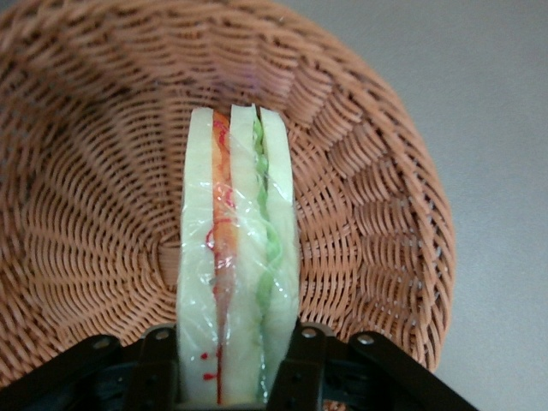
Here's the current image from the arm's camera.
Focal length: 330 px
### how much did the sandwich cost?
can't tell from the photo

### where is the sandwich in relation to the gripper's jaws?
the sandwich is between the two black jaws.

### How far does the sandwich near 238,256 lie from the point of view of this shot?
12.4 cm

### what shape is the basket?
round

